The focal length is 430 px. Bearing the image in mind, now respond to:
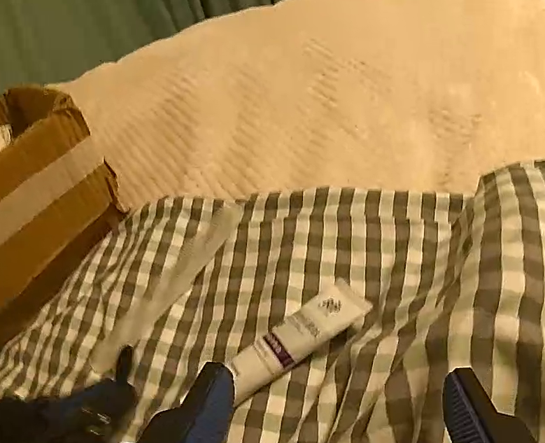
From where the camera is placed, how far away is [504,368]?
0.418 feet

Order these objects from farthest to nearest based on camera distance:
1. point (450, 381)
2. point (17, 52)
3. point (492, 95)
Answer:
point (17, 52), point (492, 95), point (450, 381)

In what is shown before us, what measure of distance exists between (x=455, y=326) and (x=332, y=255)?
0.130 metres

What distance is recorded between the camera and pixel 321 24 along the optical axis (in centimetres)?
49.5

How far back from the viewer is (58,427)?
0.186 meters

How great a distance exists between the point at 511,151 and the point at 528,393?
0.242 meters

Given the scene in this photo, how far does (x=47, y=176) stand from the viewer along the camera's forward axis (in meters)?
0.323

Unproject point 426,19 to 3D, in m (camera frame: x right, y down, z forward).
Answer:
(0.179, -0.254, 0.468)

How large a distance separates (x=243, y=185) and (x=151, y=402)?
0.192 m

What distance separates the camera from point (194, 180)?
38.5 centimetres

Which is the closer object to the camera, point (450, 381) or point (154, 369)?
point (450, 381)

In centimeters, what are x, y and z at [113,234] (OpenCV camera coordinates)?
(-14.8, 0.9, 38.4)

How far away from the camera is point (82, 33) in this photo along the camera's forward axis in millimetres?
1540

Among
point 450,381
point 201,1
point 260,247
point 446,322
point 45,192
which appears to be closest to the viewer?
point 450,381

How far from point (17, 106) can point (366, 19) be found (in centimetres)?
44.0

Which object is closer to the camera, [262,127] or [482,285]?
[482,285]

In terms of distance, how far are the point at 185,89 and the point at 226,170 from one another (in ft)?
0.502

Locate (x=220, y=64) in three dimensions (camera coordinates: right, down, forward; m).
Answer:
(-0.066, -0.185, 0.486)

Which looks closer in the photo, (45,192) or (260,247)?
(260,247)

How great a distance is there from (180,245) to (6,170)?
156 millimetres

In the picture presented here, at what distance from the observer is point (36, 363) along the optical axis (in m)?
0.295

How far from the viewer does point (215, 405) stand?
3.96 inches

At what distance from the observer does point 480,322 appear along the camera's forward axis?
13.7cm
